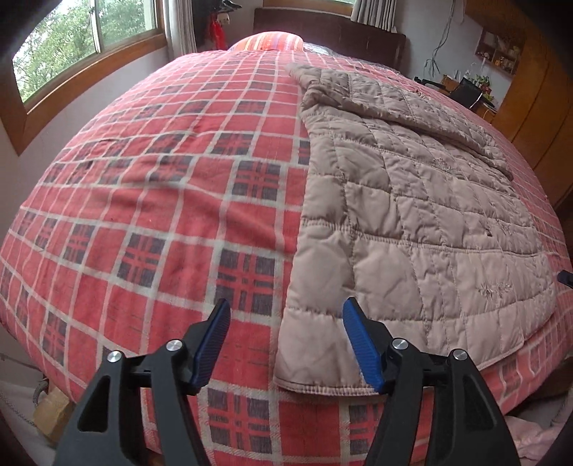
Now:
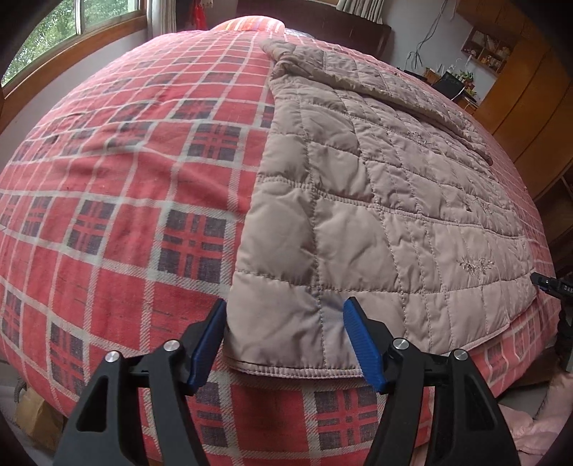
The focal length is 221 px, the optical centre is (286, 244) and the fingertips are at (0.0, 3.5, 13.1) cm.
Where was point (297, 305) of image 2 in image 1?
[339, 335]
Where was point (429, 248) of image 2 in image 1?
[451, 278]
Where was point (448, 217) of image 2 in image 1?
[470, 245]
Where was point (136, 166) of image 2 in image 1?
[182, 203]
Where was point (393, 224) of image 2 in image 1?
[420, 259]
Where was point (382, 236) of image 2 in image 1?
[411, 271]
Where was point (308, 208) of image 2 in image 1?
[348, 249]
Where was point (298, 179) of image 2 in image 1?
[338, 222]
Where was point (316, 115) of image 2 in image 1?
[350, 153]
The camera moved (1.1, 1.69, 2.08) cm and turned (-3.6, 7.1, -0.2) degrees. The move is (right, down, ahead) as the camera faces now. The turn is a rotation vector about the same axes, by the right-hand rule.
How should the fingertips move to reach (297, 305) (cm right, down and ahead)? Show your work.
Same point in image 1: (339, 335)
Lens distortion: too large to triangulate
Depth ≈ 10.7 cm
Right of the camera = (x − centre x) × depth / focal length = (297 − 286) × 10.7 / 221 = 0.5 cm
Down from the camera = (y − centre y) × depth / focal length = (305 − 244) × 10.7 / 221 = 3.0 cm
Offset = (right, down, depth) − fingertips = (0.5, 3.0, 10.7) − (0.0, 3.5, 13.1) = (0.5, -0.5, -2.4) cm
Would closing now pinch that exact spot? maybe
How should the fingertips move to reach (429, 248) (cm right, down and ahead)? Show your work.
Same point in image 1: (451, 278)
Lens distortion: too large to triangulate
Depth ≈ 15.0 cm
Right of the camera ≈ 11.6 cm
Down from the camera ≈ 0.3 cm
Offset = (right, down, depth) − fingertips = (11.6, 0.3, 15.0) − (0.0, 3.5, 13.1) = (11.6, -3.2, 1.9) cm
Would closing now pinch that exact spot? no
